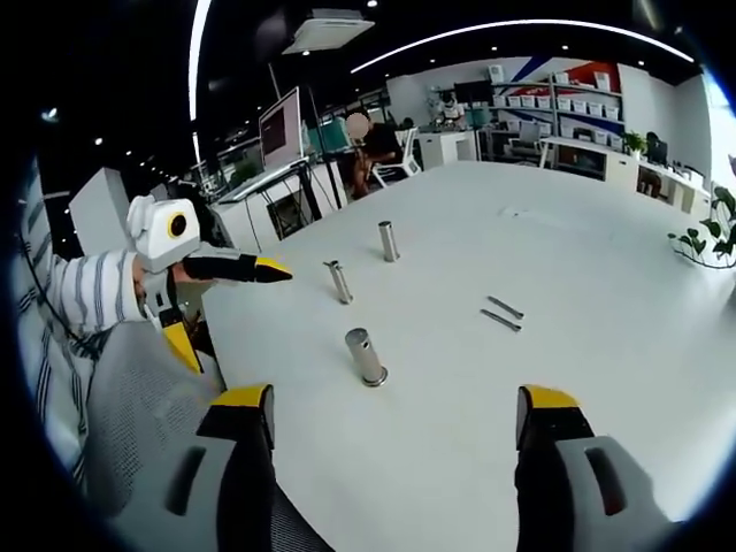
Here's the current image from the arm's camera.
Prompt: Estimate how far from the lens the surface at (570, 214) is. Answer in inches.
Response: 16.5

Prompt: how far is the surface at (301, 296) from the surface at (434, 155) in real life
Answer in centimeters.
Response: 351.1

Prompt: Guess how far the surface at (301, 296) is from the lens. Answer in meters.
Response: 0.374

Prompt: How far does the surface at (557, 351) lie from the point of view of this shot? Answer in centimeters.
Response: 19.7

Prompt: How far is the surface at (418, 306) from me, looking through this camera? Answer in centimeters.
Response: 30.2

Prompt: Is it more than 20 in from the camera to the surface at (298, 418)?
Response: Nope.

